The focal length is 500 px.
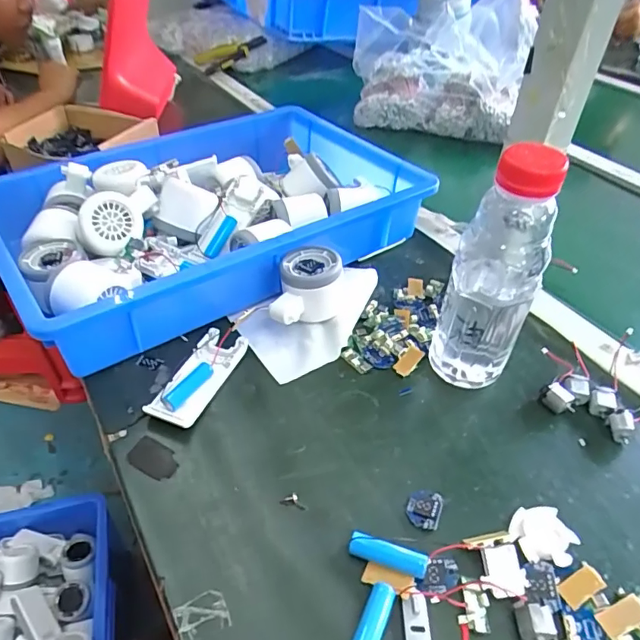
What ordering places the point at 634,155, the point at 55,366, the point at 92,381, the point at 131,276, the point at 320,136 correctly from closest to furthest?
the point at 92,381 < the point at 131,276 < the point at 320,136 < the point at 55,366 < the point at 634,155

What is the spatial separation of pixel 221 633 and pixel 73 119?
748 mm

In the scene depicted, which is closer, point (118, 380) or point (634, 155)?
point (118, 380)

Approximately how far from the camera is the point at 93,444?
1231 millimetres

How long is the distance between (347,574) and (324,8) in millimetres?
1093

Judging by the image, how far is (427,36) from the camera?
0.828 meters

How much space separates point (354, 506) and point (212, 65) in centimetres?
94.4

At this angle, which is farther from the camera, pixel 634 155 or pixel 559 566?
pixel 634 155

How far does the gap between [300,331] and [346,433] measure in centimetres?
11.9

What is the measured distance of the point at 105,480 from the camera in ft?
3.821

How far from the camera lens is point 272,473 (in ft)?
1.201

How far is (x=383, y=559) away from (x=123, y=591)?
86.7cm

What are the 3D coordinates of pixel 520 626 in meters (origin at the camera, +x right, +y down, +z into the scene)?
(0.118, 0.181, 0.294)

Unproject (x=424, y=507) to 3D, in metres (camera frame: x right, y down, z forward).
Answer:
(0.073, 0.131, 0.351)

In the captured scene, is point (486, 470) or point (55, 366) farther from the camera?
point (55, 366)

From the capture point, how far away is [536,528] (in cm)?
33.9

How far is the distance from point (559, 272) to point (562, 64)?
216mm

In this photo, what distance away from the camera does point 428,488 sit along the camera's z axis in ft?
1.199

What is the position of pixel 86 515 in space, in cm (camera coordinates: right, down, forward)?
(-42.6, 35.5, 88.9)

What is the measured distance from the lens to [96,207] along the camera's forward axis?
18.12 inches

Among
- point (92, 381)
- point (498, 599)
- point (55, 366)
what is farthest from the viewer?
point (55, 366)

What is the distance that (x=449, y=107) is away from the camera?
2.736 ft

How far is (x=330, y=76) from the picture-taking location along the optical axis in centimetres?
105.7
